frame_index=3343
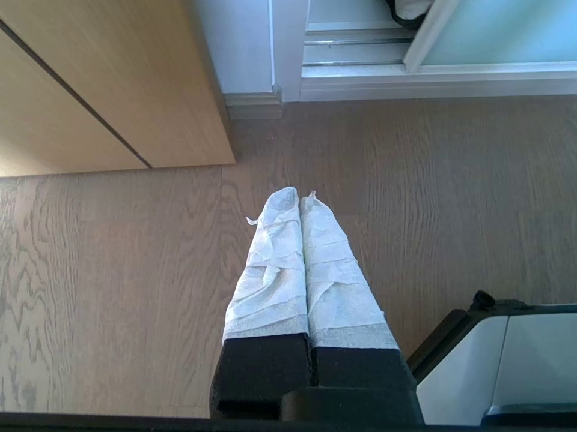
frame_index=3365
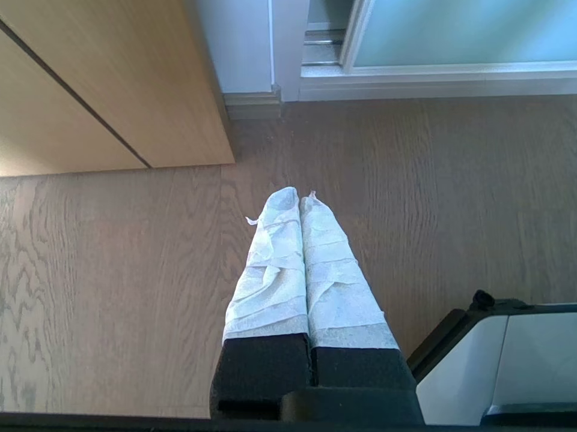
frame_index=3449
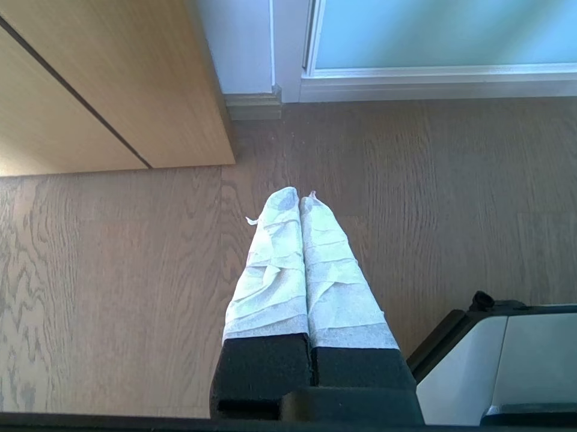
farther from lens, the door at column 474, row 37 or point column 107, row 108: The door at column 474, row 37.
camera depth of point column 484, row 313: 46.4 cm.
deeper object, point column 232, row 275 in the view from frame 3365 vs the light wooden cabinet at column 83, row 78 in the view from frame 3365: Point column 232, row 275 in the view from frame 3365.
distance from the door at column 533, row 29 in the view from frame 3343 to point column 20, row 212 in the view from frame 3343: 93.6 cm.
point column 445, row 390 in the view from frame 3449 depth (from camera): 46.3 cm.
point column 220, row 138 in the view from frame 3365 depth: 61.3 cm.
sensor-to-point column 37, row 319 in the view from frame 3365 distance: 67.9 cm.
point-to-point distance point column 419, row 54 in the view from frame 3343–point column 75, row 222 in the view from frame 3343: 68.8 cm.
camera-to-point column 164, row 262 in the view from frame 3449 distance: 71.3 cm.
